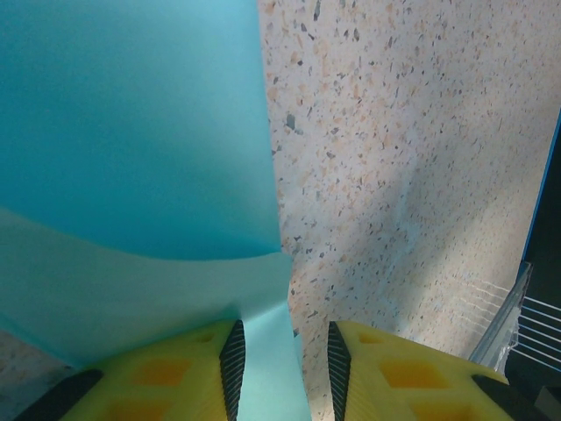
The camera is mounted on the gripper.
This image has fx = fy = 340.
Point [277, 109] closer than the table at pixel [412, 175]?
yep

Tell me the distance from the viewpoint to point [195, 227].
0.076 metres from the camera.

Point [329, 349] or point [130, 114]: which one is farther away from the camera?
Point [329, 349].

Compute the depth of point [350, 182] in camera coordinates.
It's about 0.116 metres away.

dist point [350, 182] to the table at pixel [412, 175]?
The distance is about 0.047 metres.

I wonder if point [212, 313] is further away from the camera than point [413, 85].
nope

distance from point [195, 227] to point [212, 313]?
approx 0.024 metres

